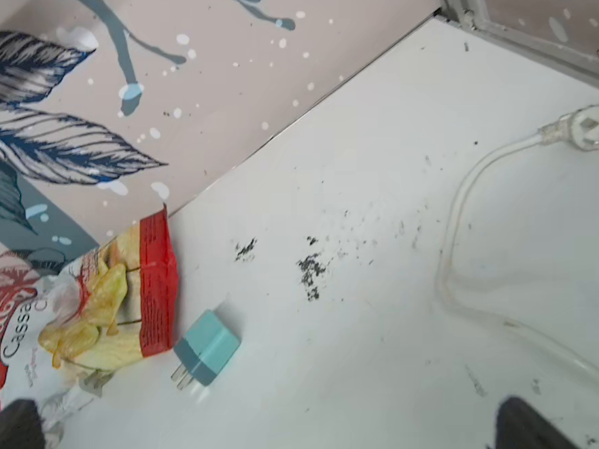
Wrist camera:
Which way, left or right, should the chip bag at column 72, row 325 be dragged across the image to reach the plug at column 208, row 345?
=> right
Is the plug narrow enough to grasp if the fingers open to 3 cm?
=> No
